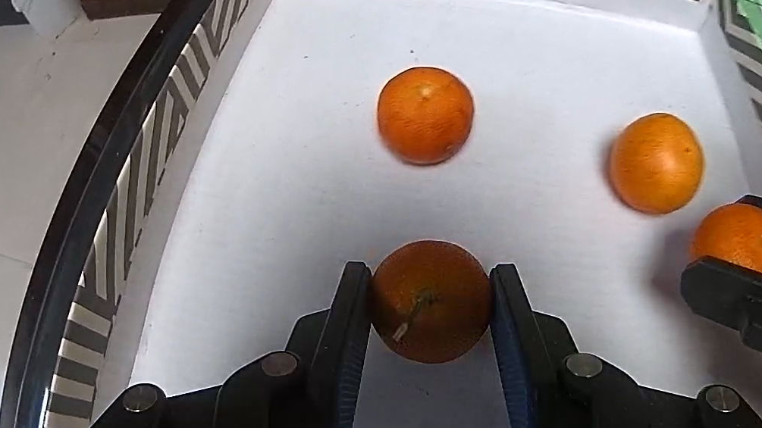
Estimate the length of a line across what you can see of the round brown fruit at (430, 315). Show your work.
Actual size ~ 3.1 cm
Edge pixels: (430, 240), (430, 363)
Apparent size = 363 - 240 = 123 px
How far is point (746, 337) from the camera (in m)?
0.093
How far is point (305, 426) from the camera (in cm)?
6.8
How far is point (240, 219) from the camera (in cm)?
14.7
